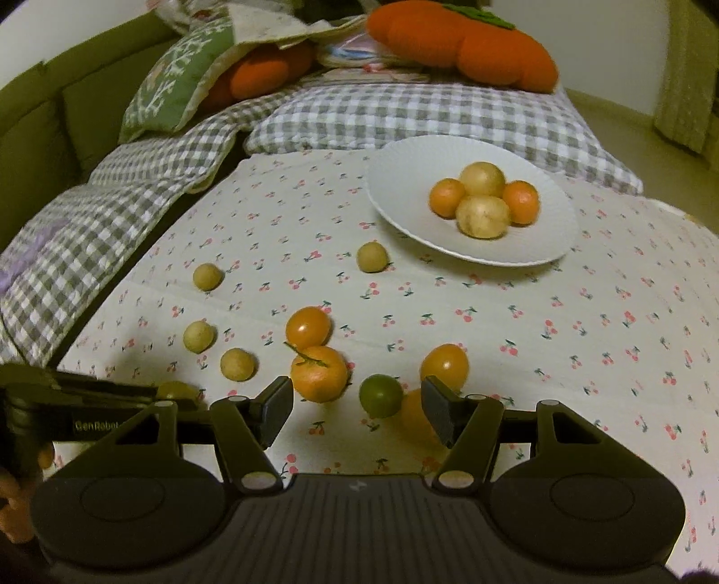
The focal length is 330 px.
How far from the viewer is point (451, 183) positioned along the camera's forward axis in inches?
11.62

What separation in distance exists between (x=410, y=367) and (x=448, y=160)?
9.86 inches

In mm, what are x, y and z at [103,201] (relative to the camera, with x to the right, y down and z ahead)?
(-410, -168, 408)

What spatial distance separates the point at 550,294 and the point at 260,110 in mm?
598

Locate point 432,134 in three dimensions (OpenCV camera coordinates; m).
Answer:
(0.105, -0.236, 0.411)

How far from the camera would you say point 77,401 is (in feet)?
0.387

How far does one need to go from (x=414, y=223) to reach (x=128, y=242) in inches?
14.72

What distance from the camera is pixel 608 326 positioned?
8.87 inches

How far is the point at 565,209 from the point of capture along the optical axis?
0.926ft

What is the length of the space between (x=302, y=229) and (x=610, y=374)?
33.1 cm

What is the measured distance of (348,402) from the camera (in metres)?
0.223

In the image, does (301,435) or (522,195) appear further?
(522,195)

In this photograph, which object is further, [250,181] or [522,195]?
[250,181]

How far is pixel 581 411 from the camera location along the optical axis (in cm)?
18.8

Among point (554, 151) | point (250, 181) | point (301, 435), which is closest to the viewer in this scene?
point (301, 435)

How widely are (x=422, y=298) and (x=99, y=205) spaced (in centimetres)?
50.8

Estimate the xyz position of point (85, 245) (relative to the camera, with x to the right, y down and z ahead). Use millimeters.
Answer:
(-375, -83, 345)

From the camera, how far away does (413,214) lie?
30.2 cm

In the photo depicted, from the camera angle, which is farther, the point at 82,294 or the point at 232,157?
the point at 232,157

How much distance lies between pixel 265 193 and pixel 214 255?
0.124m

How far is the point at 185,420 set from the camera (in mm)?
80

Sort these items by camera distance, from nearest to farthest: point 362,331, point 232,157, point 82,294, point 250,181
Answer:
point 362,331
point 82,294
point 250,181
point 232,157

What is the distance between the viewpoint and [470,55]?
0.395 m
